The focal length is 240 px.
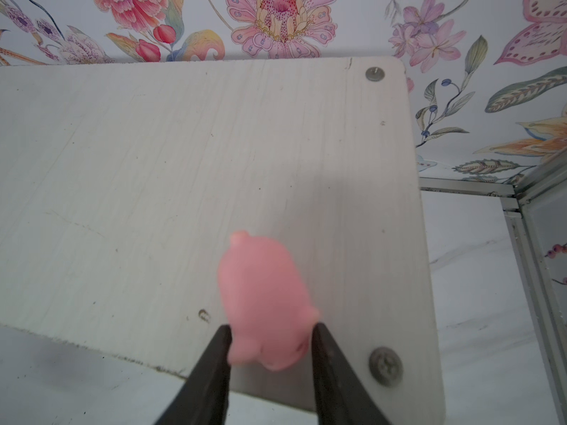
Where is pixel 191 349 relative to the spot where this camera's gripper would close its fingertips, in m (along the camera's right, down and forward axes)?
(-0.036, 0.009, 0.008)

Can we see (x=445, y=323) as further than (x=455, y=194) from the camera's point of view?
No

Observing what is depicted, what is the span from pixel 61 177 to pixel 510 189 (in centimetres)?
71.1

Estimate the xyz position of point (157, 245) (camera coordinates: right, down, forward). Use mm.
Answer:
(-69, 17, 127)

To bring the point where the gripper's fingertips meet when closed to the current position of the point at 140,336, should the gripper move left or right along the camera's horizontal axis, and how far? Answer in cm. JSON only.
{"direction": "left", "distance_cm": 6.2}

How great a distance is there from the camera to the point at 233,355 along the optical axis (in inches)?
3.34

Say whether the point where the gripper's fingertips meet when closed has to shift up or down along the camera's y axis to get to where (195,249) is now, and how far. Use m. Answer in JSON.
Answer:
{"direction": "up", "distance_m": 0.029}

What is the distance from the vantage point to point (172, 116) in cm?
16.8

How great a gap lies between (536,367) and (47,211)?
0.611 meters

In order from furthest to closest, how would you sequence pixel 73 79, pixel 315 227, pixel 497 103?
pixel 497 103 > pixel 73 79 > pixel 315 227

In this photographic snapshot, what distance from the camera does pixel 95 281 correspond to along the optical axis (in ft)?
0.398

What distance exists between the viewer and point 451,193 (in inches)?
19.67

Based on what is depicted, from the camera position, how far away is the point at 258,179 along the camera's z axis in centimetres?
13.9

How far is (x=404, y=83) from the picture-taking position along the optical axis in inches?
6.22

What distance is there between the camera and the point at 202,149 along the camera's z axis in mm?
152

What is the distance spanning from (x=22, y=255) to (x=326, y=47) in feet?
1.277

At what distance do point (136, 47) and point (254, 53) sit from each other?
0.658 feet

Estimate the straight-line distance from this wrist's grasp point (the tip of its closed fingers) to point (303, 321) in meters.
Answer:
0.017

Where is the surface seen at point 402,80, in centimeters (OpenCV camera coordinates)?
(7.8, -8.2, 15.9)

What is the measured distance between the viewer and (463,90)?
1.211 feet

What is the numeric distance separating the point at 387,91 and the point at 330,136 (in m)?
0.051

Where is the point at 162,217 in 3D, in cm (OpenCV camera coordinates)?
(-7.1, 0.2, 13.4)

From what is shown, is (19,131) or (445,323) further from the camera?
(445,323)

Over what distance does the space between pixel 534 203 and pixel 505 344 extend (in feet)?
0.879

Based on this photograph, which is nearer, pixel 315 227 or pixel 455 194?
pixel 315 227

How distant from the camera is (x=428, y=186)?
52.9 cm

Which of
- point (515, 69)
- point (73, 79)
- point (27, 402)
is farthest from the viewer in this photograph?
point (27, 402)
